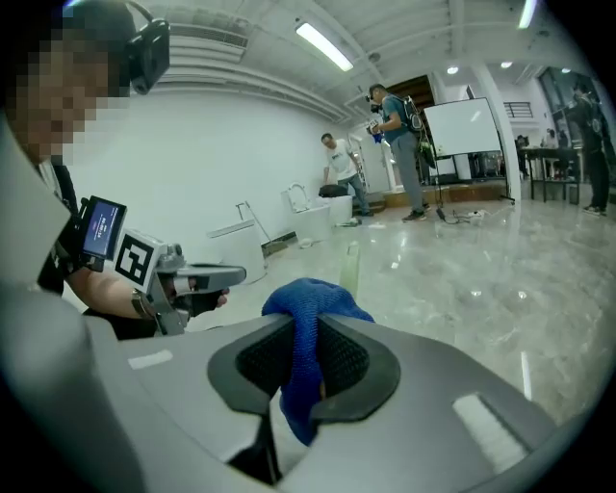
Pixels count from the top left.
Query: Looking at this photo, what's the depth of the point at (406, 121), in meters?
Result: Around 1.024 meters.
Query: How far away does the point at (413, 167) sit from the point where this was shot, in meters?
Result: 1.204 meters, roughly.
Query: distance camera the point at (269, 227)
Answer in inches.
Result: I'd estimate 78.1 inches.
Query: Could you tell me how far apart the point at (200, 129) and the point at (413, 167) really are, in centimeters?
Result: Best guess: 242.2 centimeters.
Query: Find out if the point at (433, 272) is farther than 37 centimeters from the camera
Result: yes
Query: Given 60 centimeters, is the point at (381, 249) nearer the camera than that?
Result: no
